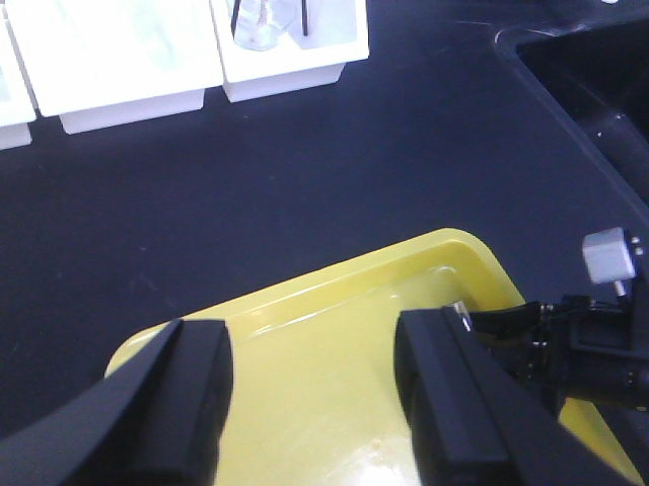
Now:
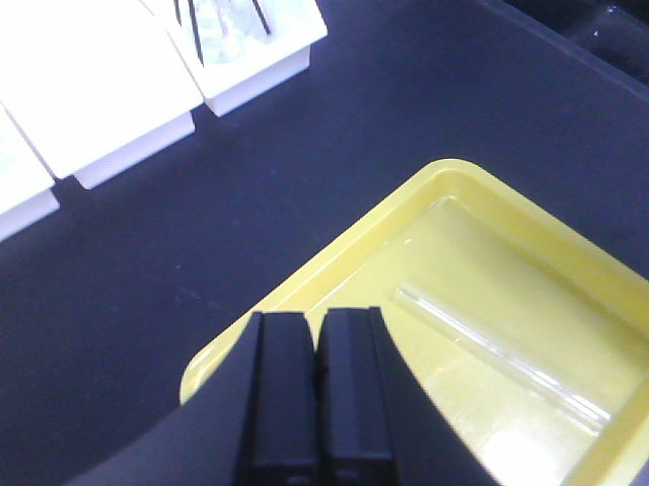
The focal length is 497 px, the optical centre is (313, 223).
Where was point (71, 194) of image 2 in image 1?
[48, 134]
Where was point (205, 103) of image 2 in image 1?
[222, 86]
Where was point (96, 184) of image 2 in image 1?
[79, 132]
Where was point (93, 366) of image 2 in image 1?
[18, 332]
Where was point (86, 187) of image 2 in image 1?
[67, 132]
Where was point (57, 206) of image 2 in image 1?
[28, 141]
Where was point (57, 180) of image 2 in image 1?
[39, 116]
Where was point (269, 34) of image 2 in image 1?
[305, 37]
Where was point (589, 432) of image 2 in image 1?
out of view
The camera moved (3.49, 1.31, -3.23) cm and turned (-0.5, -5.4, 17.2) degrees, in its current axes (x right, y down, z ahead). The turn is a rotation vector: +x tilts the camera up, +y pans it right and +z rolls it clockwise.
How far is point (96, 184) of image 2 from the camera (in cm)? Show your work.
Match in image 1: (79, 132)
Lens distortion: small
Without the rotation = (79, 132) rotated by (0.5, 5.4, -17.2) degrees = (117, 195)
Parallax in x = 117 − 96 = 21 px
Pixels from centre = 117 − 313 = -196 px
Depth = (focal length × move right − pixels from centre × move ahead) / parallax = (497 × 3.49 − (-196) × (-3.23)) / 21 = (1734.53 − 633.08) / 21 = 1101.45 / 21 = 52.5 cm
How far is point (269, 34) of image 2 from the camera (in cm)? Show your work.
Match in image 1: (305, 37)
Lens distortion: small
Without the rotation = (305, 37) rotated by (0.5, 5.4, -17.2) degrees = (296, 36)
Parallax in x = 296 − 269 = 27 px
Pixels from centre = 296 − 313 = -17 px
Depth = (focal length × move right − pixels from centre × move ahead) / parallax = (497 × 3.49 − (-17) × (-3.23)) / 27 = (1734.53 − 54.91) / 27 = 1679.62 / 27 = 62.2 cm
